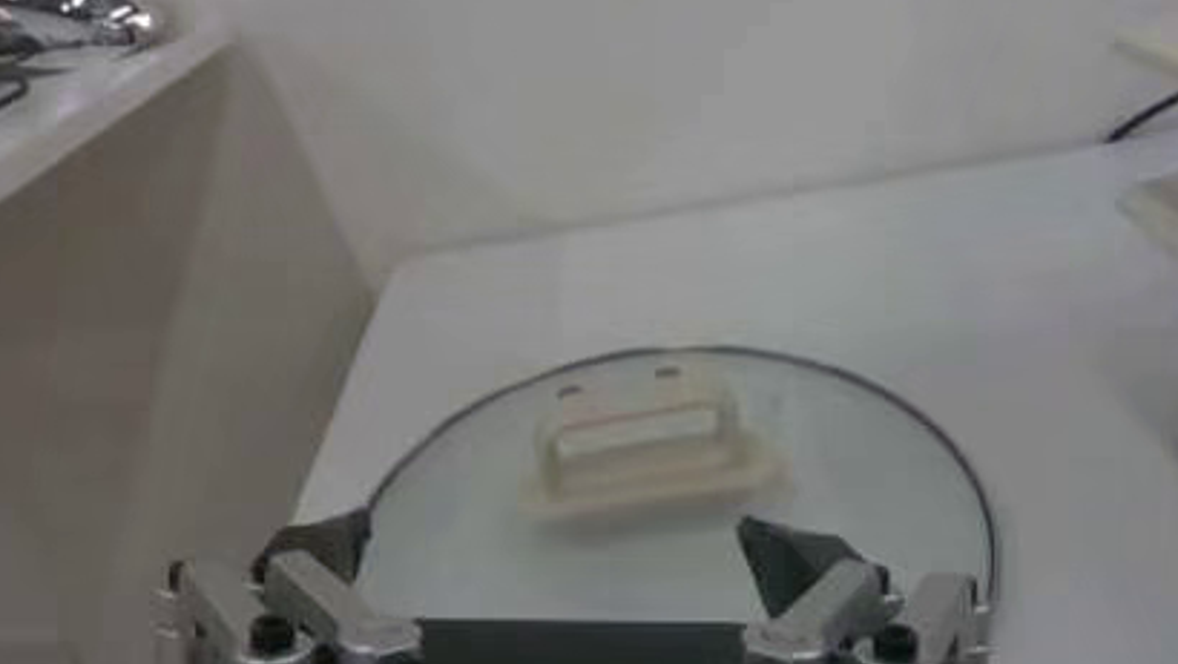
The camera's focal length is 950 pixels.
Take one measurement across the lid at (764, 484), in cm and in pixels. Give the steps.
Physical size ≈ 28.2 cm
Endpoints: (383, 484), (978, 484)
Apparent size = 978 - 383 = 595 px
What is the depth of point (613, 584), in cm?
39.8
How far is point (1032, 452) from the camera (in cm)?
41.9
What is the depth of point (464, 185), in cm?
72.7
